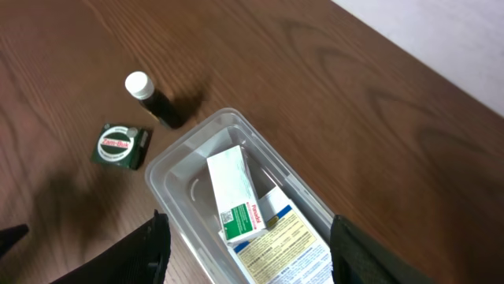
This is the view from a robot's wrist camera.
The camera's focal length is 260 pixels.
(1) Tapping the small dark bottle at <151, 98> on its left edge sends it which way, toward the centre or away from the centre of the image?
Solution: toward the centre
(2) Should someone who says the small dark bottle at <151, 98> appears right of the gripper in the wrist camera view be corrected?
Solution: yes
